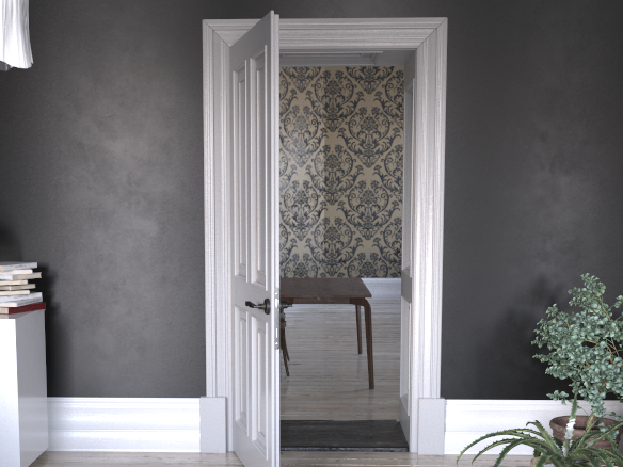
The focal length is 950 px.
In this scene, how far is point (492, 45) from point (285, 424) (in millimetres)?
2698

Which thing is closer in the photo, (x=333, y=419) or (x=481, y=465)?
(x=481, y=465)

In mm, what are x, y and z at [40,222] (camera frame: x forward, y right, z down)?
(5566, -1606, -66)

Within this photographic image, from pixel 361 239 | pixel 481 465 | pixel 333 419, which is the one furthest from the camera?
pixel 361 239

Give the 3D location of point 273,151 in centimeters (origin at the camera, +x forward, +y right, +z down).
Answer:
(452, -18, -38)

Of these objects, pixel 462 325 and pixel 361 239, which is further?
pixel 361 239

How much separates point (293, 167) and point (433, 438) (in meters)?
9.04

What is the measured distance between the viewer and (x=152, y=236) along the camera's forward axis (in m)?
5.57

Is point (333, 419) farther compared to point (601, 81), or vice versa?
point (333, 419)

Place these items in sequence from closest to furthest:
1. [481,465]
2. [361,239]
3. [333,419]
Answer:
[481,465] → [333,419] → [361,239]

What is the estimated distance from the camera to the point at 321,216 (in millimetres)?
14591

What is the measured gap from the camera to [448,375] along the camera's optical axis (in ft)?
18.4

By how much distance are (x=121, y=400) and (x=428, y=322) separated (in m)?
1.89

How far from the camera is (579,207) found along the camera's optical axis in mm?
5568

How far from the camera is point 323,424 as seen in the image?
6.18m

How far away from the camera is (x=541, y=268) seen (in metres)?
5.58

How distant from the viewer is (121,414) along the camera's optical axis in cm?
558

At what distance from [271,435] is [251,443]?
0.53m

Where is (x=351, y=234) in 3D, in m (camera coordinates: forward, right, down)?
(14.63, 0.61, 0.02)

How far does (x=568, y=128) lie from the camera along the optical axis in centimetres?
555

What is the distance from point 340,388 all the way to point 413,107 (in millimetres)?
2778

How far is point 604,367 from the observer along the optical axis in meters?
4.57

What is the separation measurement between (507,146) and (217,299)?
1900 mm
